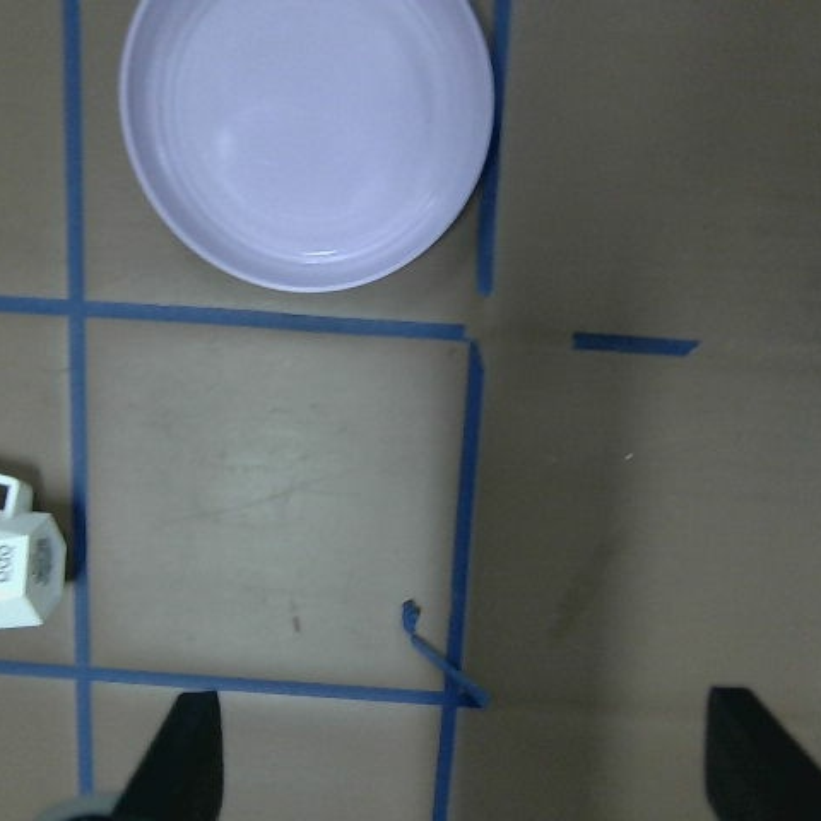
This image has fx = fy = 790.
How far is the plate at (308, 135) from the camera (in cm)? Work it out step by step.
True size ≈ 19.6 cm
Edge pixels: (127, 146), (488, 146)
Size in pixels = 488 − 127 = 361 px
Depth = focal length × true size ÷ size in pixels = 790 × 19.6 ÷ 361 = 42.9 cm
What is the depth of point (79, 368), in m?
0.479
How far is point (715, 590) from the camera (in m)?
0.499
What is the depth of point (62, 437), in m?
0.487
